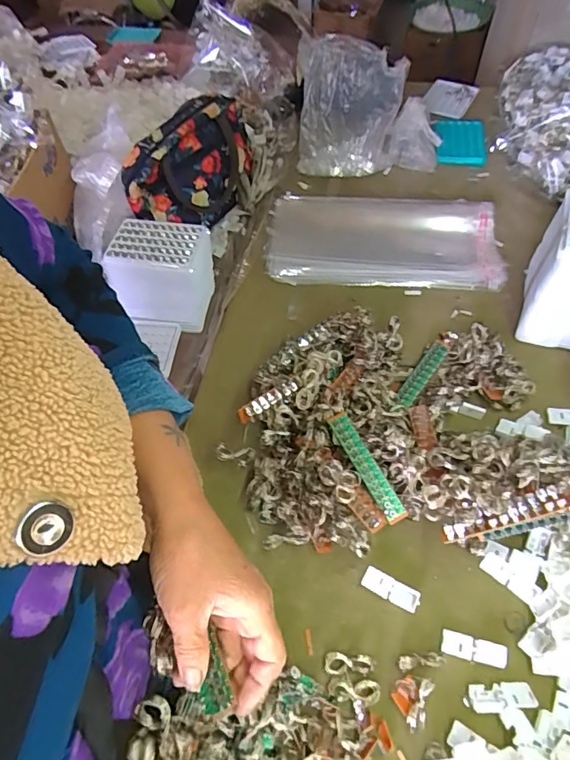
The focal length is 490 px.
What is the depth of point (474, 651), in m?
0.442
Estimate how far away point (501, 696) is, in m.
0.420
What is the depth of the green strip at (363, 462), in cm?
52.2
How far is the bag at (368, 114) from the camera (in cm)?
80.9
